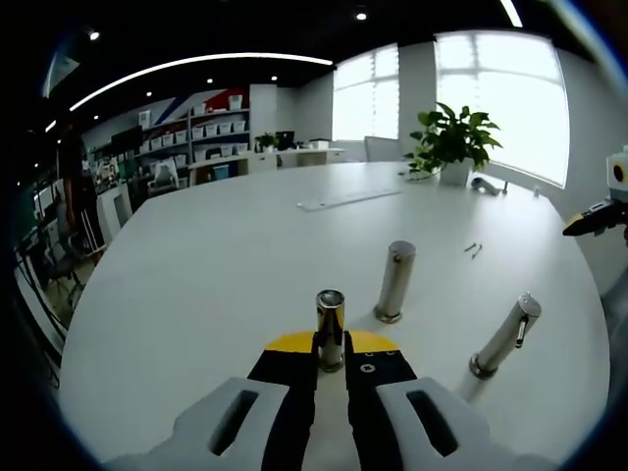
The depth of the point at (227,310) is 16.4 cm.
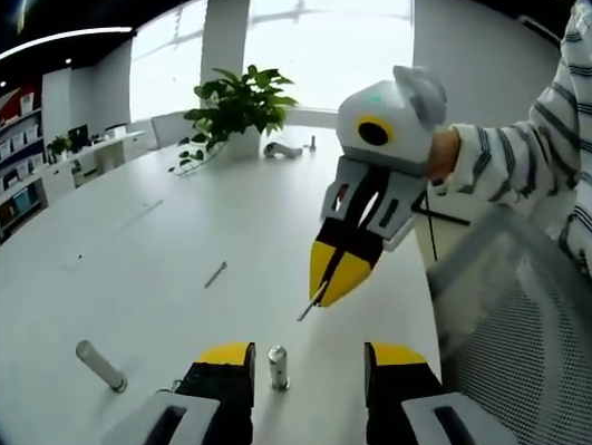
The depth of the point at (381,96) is 13.9 cm.
